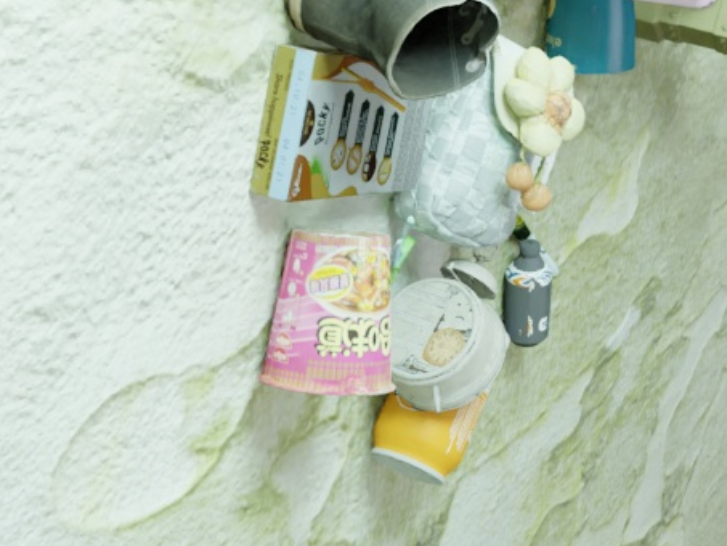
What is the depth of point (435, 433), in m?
1.21
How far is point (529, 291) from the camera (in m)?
1.42
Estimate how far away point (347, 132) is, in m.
1.04
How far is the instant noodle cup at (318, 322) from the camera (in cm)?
104.2
